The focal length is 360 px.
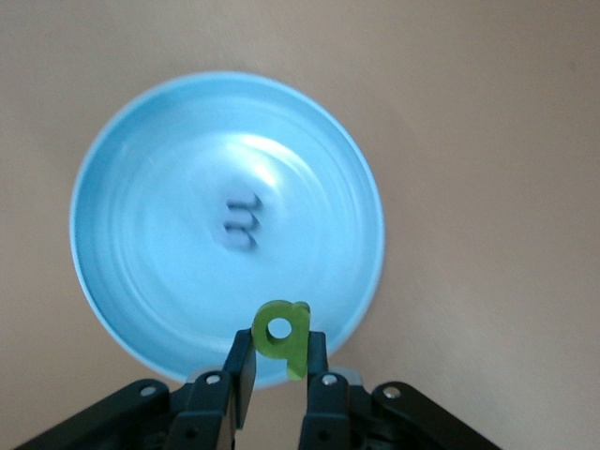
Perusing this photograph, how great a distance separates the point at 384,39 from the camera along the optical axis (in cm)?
24.2

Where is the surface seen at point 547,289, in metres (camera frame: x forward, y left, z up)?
(0.251, -0.171, -0.042)

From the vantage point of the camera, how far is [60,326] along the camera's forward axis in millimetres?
265

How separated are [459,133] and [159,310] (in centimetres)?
23.9

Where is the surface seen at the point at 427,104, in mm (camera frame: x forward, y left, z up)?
(244, -84, 84)

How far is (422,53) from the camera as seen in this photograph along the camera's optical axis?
0.242 metres

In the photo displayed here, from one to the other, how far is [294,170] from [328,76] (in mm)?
68

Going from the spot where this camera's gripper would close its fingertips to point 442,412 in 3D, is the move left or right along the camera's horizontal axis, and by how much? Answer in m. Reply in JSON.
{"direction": "right", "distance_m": 0.049}

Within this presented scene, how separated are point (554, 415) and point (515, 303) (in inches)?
3.46

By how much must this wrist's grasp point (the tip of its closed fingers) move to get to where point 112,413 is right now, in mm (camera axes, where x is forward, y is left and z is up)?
(-65, 42, 11)

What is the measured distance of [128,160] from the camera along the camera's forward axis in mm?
239

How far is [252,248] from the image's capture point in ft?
0.819

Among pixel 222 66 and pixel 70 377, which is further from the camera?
pixel 70 377

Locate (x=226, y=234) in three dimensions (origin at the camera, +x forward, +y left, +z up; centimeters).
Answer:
(23.6, 5.0, -0.4)

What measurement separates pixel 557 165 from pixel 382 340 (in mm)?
169

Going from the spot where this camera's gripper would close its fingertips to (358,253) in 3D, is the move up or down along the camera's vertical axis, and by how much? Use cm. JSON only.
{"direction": "up", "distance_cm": 4.6}

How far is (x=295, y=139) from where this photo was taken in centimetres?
23.8

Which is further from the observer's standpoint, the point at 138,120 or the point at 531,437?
the point at 531,437

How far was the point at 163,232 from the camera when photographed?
0.251 meters

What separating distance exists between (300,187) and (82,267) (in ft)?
0.498

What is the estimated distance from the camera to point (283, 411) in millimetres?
264

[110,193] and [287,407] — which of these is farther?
[287,407]

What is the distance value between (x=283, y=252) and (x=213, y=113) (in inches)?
4.04

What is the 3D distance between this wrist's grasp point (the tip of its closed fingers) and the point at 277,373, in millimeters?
82

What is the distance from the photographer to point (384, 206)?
0.821 feet
